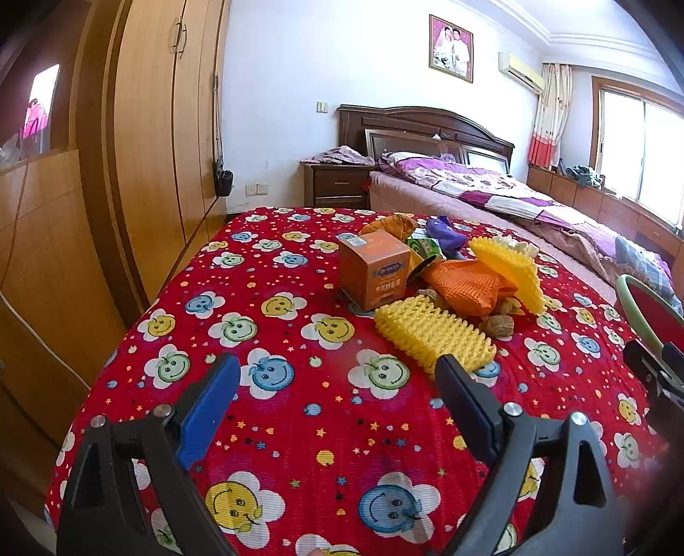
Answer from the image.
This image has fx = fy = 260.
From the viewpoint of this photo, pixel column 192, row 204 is 0.922 m away.
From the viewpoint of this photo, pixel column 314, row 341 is 0.183 m away.
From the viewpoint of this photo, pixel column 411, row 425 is 0.125 m away.
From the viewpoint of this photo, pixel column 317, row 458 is 0.110 m away.
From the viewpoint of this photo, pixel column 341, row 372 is 0.160 m away.
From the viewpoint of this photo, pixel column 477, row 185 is 1.524 m away.
